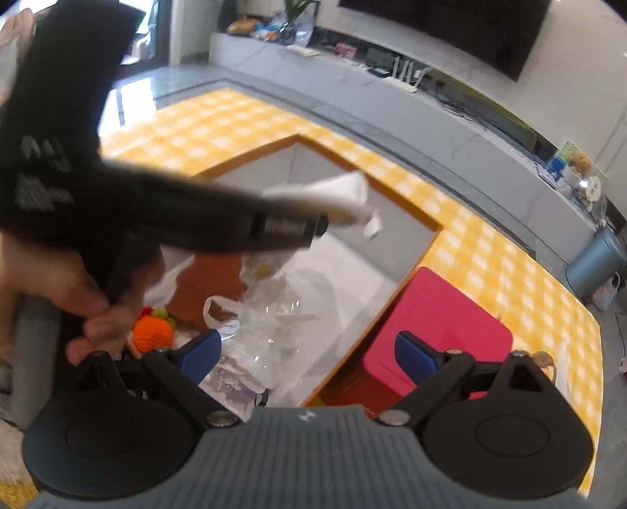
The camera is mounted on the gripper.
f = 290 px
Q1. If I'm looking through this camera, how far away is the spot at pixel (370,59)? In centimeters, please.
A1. 156.1 cm

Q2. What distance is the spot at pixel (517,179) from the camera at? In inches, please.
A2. 49.9 in

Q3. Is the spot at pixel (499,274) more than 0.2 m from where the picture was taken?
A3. Yes

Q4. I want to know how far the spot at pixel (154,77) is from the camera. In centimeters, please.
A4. 176.5 cm

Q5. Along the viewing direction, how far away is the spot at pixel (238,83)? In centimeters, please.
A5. 176.7 cm

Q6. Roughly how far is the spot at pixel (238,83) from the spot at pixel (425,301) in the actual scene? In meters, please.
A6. 2.122 m

